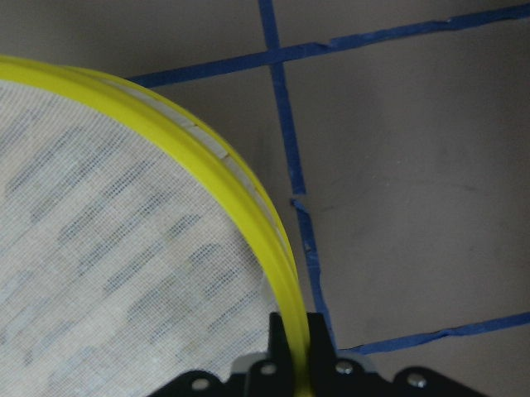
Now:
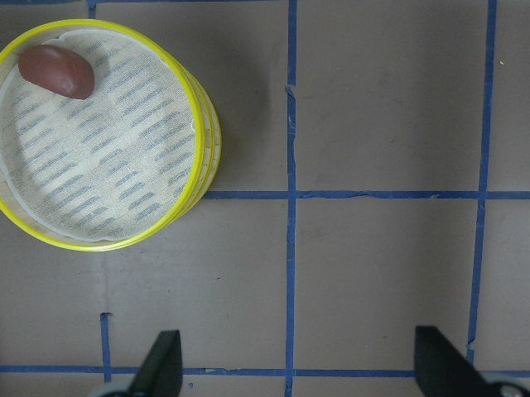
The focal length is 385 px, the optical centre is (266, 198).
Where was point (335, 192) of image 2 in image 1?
[398, 340]
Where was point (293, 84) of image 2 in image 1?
[302, 193]
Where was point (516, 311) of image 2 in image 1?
out of view
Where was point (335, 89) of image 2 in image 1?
[370, 188]
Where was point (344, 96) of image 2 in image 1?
[386, 195]
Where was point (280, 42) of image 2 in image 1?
[269, 133]
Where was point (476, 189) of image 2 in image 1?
out of view
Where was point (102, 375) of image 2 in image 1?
out of view
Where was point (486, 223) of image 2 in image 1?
out of view
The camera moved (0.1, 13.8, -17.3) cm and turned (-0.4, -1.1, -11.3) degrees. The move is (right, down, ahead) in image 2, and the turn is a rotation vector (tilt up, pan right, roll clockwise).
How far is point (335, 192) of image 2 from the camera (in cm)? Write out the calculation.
In image 1: (398, 340)
Lens distortion: small
With the camera's turn undone = (398, 340) rotated by (0.4, 1.1, 11.3) degrees = (376, 362)
Shift in y = 362 − 192 = 170 px
Pixels from centre = 362 − 198 = 164 px
Depth = (focal length × move down − pixels from centre × move ahead) ÷ shift = (385 × 13.8 − 164 × (-17.3)) ÷ 170 = (5313 − (-2837.2)) ÷ 170 = 8150.2 ÷ 170 = 47.9 cm
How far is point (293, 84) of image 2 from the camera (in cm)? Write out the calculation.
In image 1: (302, 193)
Lens distortion: small
With the camera's turn undone = (302, 193) rotated by (0.4, 1.1, 11.3) degrees = (310, 198)
Shift in y = 198 − 84 = 114 px
Pixels from centre = 198 − 198 = 0 px
Depth = (focal length × move down − pixels from centre × move ahead) ÷ shift = (385 × 13.8 − 0 × (-17.3)) ÷ 114 = (5313 − 0) ÷ 114 = 5313 ÷ 114 = 46.6 cm
